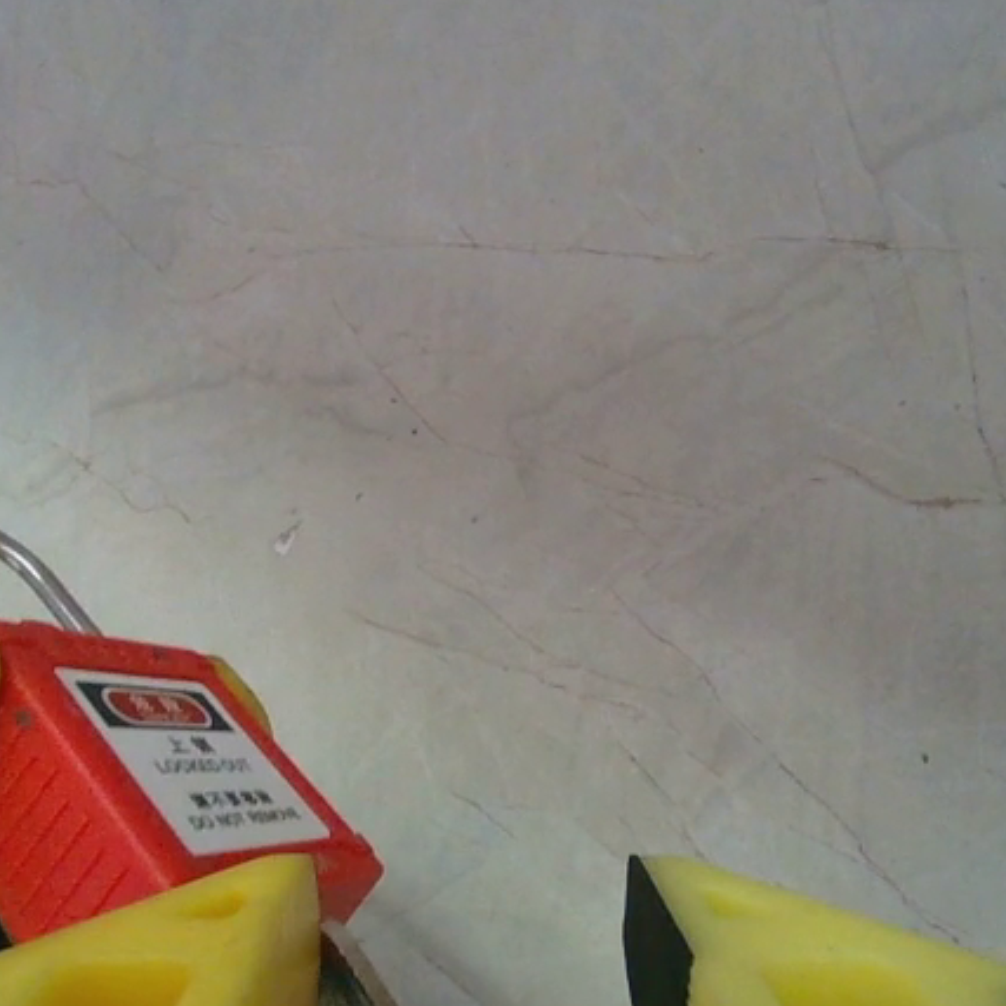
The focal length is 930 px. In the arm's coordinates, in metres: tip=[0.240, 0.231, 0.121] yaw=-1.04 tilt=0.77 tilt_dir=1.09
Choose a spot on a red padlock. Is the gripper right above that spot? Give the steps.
Red padlock: pixel (135, 776)
Where the gripper would land: (721, 805)
Gap right in the image ≈ -0.032 m
Gap up in the image ≈ 0.013 m
Image right, in the arm's axes = (cos(yaw), sin(yaw)) = (cos(-1.04), sin(-1.04)) = (0.506, -0.862)
Image up, in the arm's axes = (-sin(yaw), cos(yaw)) = (0.862, 0.506)
Move = gap right × image right + gap up × image up = -0.032 × (0.506, -0.862) + 0.013 × (0.862, 0.506) = (-0.005, 0.034) m
New position = tip + move = (0.240, 0.231) + (-0.005, 0.034) = (0.235, 0.265) m
Length of the move = √((-0.005)² + 0.034²) = 0.034 m
Lined up (within 0.02 m)? 0.034 ≥ 0.02, so no
